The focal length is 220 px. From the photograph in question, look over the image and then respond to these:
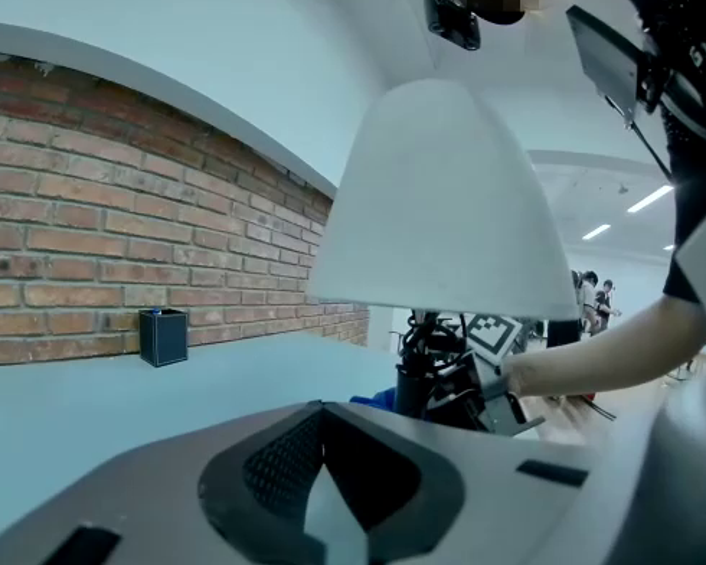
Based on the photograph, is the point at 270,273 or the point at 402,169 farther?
the point at 270,273

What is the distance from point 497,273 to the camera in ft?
0.290

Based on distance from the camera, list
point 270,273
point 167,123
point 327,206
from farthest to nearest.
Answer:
point 327,206 → point 270,273 → point 167,123

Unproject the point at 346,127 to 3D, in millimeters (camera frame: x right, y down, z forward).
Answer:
(-13, -834, 1045)

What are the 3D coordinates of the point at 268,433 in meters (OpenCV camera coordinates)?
(-0.031, 0.058, 0.068)

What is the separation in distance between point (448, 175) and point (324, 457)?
0.162 meters

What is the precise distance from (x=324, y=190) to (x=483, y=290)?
1035mm

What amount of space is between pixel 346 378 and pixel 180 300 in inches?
19.80

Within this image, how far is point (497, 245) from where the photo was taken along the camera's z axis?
0.092 m

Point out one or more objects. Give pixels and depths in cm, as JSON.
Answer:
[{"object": "shade", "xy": [438, 203], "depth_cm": 10.6}, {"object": "box", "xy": [162, 336], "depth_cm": 35.6}]

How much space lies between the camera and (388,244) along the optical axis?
112 mm

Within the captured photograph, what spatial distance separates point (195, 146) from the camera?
494 millimetres

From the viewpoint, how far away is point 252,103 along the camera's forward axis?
520 millimetres

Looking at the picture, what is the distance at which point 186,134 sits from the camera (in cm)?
46.2

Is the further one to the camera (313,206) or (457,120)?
(313,206)

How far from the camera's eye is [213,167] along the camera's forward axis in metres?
0.562

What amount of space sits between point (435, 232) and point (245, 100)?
740 mm

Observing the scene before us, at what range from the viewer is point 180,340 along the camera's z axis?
40.4cm
